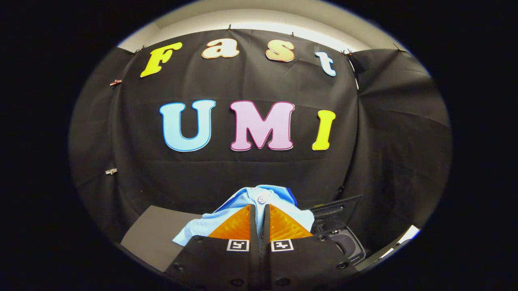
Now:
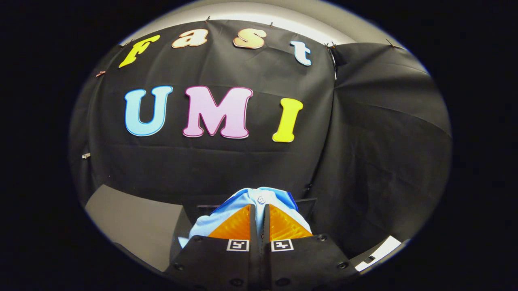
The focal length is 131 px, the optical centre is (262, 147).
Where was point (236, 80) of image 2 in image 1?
[277, 94]
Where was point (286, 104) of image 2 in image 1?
[323, 115]
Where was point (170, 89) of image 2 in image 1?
[212, 103]
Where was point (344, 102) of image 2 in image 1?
[368, 109]
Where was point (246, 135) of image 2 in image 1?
[291, 146]
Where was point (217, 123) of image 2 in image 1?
[264, 136]
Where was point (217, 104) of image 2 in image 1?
[263, 119]
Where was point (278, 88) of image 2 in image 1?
[313, 101]
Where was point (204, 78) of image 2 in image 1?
[247, 92]
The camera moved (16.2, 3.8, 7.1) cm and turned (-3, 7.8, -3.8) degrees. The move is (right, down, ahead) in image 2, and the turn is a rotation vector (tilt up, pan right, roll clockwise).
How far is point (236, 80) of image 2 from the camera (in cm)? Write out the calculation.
Same point in image 1: (277, 94)
Lens distortion: too large to triangulate
Depth ≈ 61.5 cm
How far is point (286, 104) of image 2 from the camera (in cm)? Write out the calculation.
Same point in image 1: (323, 115)
Lens distortion: too large to triangulate
Depth ≈ 74.1 cm
